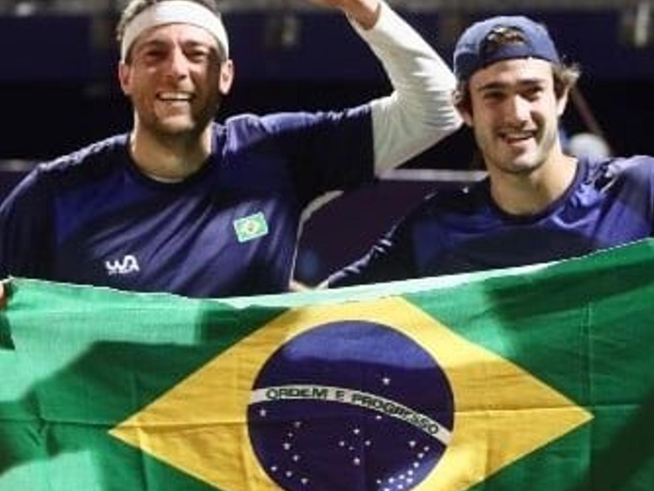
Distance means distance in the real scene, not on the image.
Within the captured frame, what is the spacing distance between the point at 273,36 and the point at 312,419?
11135 millimetres

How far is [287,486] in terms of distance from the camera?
5603 millimetres

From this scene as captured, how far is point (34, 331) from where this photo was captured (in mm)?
5662

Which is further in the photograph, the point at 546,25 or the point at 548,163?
the point at 546,25

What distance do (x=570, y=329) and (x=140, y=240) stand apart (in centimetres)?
96

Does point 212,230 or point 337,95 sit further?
point 337,95

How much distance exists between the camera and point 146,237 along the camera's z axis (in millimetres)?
5697

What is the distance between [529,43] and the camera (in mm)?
5240

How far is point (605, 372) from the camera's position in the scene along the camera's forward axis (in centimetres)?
543

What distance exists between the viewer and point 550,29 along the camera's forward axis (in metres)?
15.6

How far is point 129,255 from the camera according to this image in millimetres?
5712

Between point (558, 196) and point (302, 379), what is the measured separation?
0.69 metres

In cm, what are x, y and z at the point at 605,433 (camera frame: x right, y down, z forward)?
(57, 39, 541)

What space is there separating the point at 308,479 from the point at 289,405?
16 centimetres

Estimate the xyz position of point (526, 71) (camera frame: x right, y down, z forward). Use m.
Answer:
(0.39, -0.34, 5.20)

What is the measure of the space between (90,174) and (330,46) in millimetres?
10711

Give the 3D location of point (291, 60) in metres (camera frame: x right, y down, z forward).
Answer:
(-0.22, -1.16, 16.58)

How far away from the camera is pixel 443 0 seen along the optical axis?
52.1 feet

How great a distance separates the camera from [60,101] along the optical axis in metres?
18.6

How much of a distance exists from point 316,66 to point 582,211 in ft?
36.7
